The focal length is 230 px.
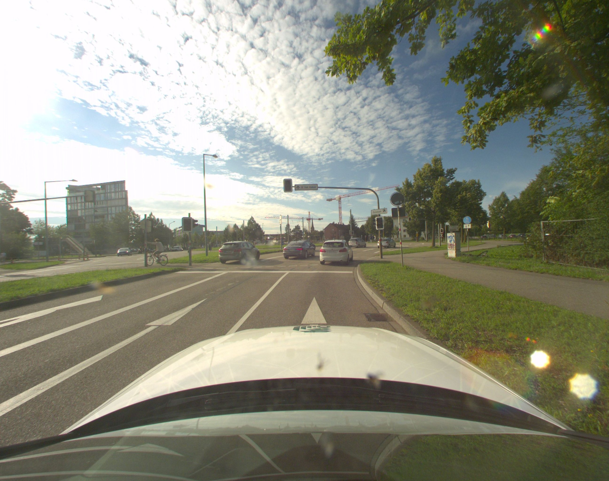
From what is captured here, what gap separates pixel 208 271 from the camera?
1204 cm

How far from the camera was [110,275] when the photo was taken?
10329 millimetres

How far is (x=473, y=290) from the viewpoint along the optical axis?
5.53 m

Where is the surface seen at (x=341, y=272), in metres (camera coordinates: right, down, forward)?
(1.53, 1.55, 10.74)

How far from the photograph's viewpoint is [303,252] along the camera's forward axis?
1791 cm

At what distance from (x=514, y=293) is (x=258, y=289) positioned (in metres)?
6.53

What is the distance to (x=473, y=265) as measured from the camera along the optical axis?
1052 centimetres

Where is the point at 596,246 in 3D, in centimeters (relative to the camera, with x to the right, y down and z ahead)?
(999, 26, 790)

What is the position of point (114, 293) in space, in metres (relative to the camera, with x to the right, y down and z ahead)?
(-5.90, 1.64, 6.91)

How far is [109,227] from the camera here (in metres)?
55.4

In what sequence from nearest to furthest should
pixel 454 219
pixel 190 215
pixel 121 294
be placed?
pixel 121 294 < pixel 190 215 < pixel 454 219

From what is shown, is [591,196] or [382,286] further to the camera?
[591,196]

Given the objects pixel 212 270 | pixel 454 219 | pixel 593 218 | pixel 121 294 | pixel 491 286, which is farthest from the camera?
pixel 454 219

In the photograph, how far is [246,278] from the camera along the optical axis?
943 cm

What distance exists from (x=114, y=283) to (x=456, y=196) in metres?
27.2

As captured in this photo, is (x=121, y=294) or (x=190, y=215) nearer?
(x=121, y=294)

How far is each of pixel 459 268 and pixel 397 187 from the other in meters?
19.0

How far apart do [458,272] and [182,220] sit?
15.4 metres

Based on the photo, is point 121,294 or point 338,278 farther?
point 338,278

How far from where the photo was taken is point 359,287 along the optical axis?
7382 millimetres

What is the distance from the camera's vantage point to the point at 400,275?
26.1 feet

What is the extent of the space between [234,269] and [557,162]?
1287cm

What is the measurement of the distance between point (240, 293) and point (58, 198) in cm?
2148
